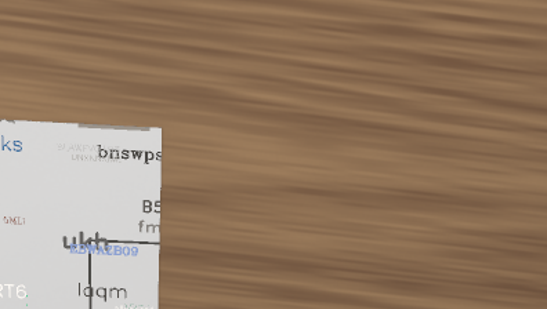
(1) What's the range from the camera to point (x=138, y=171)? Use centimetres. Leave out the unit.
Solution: 21.7
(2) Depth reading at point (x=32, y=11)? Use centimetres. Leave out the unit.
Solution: 20.6
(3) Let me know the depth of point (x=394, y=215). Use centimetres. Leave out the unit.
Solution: 22.2
